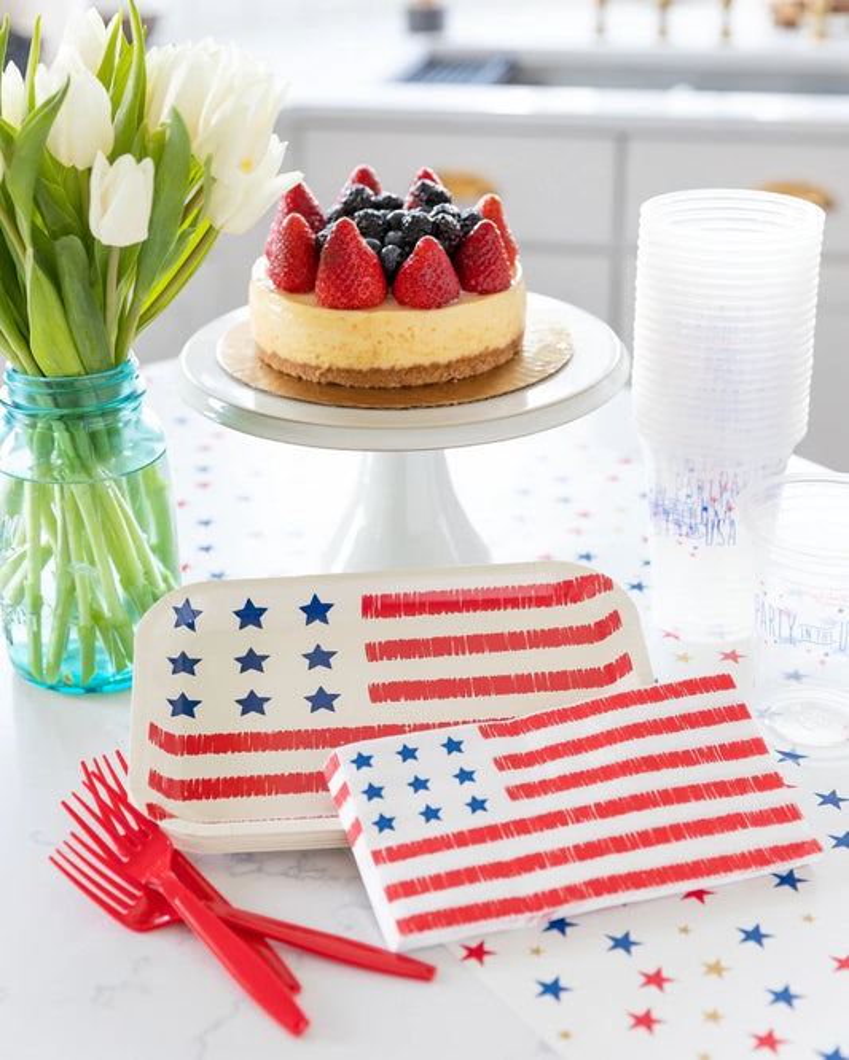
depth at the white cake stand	107.9 cm.
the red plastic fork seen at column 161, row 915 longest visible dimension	17.3 cm.
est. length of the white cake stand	23.1 cm.
